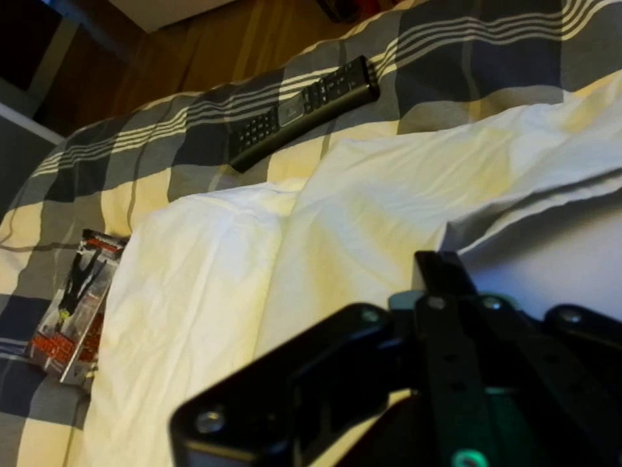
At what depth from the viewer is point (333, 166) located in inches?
16.33

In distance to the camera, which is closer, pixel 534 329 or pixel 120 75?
pixel 534 329

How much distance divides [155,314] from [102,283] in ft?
0.631

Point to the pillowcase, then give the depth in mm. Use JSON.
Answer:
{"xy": [356, 247], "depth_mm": 328}

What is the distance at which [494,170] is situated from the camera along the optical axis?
306mm

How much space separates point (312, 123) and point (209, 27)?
2.043 m

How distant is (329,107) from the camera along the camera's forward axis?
0.492 m

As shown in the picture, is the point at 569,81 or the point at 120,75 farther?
the point at 120,75

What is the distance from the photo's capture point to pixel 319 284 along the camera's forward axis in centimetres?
33.5

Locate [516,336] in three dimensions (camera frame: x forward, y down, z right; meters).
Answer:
(0.104, 0.023, 0.046)

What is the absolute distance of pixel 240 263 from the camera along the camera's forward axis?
1.333ft

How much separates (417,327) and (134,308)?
1.295ft

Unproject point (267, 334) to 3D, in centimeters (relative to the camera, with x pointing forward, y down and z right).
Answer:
(33.7, 7.1, -3.0)

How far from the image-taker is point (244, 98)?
0.592 m

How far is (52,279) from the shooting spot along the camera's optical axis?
27.82 inches

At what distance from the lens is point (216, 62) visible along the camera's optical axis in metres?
2.122

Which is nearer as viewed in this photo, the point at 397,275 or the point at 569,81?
the point at 397,275

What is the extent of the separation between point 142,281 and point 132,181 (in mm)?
233
